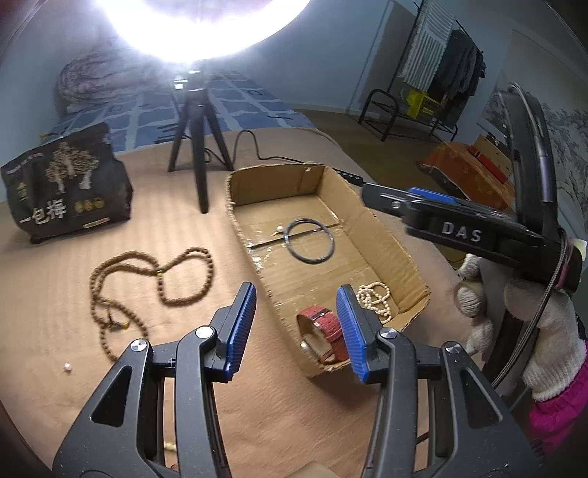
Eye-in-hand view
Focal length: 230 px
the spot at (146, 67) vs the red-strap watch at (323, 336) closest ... red-strap watch at (323, 336)
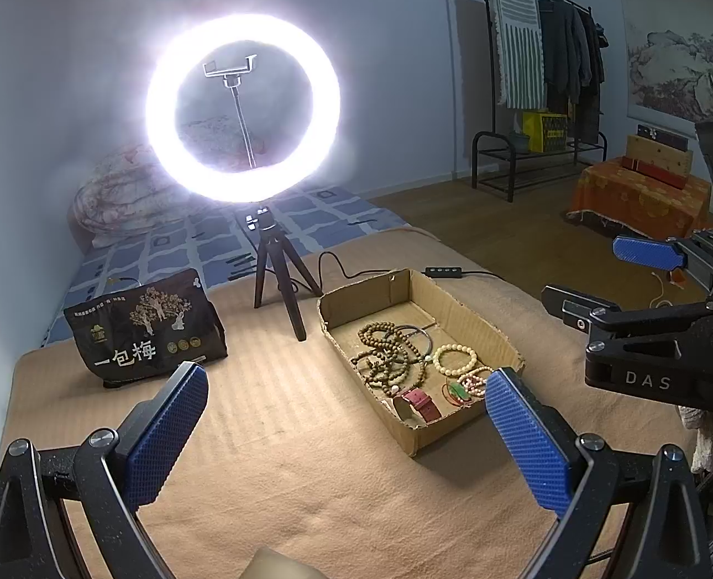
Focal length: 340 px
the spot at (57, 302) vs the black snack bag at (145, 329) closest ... black snack bag at (145, 329)
